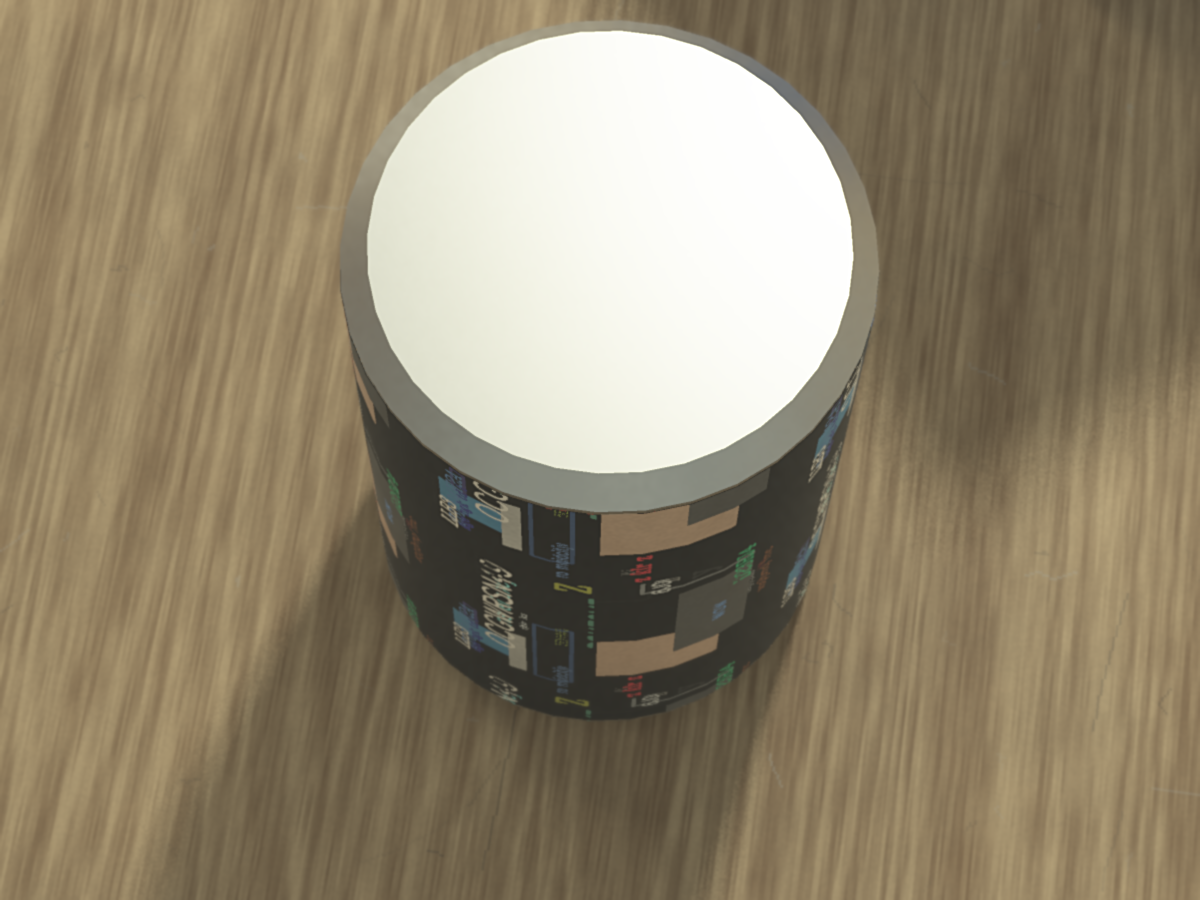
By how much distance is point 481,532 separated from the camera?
1.381 ft

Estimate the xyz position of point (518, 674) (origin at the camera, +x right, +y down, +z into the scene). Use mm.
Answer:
(-13, 36, 478)

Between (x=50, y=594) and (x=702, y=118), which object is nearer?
(x=702, y=118)

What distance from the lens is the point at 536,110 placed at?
417 mm

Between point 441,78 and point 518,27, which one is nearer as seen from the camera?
point 441,78

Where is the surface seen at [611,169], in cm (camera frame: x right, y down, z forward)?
(0.2, -3.8, 41.4)

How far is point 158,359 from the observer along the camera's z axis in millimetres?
522

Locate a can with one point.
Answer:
(606, 359)

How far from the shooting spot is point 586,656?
0.461 metres

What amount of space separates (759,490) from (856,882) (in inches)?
4.13

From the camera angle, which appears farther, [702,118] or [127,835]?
[127,835]

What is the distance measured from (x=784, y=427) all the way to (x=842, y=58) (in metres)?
0.158

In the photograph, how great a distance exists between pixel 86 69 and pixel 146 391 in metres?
0.064

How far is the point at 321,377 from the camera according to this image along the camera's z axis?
0.521 metres

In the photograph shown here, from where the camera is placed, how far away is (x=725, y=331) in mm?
405

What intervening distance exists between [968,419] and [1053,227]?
0.040 meters

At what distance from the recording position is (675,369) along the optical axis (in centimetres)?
40.3

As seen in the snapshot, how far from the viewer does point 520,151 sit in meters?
0.414
